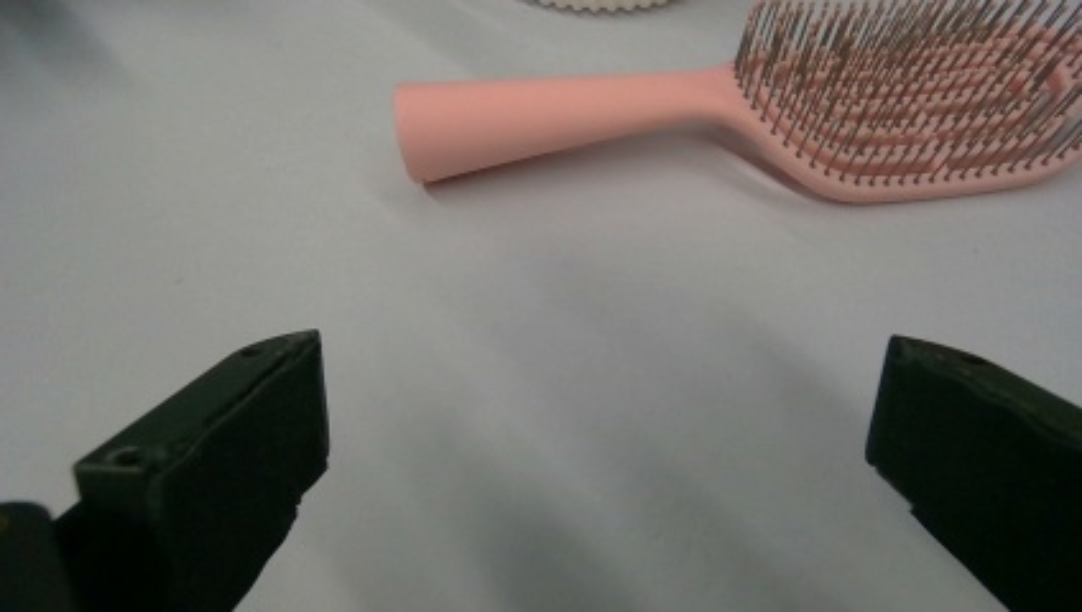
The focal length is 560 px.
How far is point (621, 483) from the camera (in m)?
0.129
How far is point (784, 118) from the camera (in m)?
0.169
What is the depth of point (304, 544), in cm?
12.6
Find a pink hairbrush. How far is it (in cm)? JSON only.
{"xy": [904, 100], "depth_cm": 17.4}
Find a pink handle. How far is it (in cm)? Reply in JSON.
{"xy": [475, 126], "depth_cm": 16.1}
